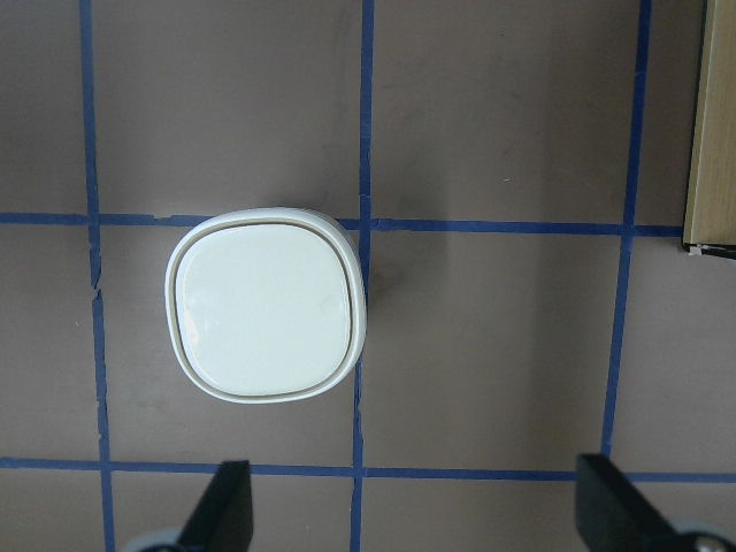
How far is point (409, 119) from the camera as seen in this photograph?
0.463 m

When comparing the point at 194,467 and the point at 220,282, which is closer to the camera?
the point at 220,282

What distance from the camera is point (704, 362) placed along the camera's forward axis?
49.7cm

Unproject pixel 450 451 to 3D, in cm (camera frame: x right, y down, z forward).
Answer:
(7.2, 17.2, 51.1)

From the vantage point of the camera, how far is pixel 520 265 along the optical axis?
48.3 cm

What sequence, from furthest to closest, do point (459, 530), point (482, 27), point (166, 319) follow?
1. point (459, 530)
2. point (166, 319)
3. point (482, 27)

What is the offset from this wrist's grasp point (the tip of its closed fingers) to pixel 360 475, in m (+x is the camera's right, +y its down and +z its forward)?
(-0.025, 0.137, 0.355)

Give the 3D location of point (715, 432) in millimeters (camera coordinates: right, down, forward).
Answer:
(328, 154, 508)

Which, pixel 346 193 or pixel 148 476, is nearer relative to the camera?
pixel 346 193

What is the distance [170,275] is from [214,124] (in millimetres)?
174

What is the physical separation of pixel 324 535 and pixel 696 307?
41.6 centimetres

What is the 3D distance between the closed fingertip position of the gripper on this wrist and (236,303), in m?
0.220

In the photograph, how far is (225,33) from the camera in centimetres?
45.3

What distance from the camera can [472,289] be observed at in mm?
487

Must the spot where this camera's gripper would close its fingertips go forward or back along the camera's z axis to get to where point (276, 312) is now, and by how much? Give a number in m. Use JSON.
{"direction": "forward", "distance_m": 0.192}

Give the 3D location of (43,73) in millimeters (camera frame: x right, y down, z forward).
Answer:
(-286, -172, 456)

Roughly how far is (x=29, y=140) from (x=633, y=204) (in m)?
0.537

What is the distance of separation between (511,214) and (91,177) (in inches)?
14.77

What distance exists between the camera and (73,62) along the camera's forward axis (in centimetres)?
45.5

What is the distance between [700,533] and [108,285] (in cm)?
62.1

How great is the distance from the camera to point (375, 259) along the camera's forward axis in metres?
0.483

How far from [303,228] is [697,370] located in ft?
1.318

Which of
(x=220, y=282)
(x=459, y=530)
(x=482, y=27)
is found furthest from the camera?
(x=459, y=530)

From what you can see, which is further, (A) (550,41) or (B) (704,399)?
(B) (704,399)

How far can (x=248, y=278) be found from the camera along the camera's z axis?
0.347 metres

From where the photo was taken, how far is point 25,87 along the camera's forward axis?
1.501 feet

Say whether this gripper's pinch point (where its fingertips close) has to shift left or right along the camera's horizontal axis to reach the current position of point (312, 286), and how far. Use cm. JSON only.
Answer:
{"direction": "left", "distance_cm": 5.2}
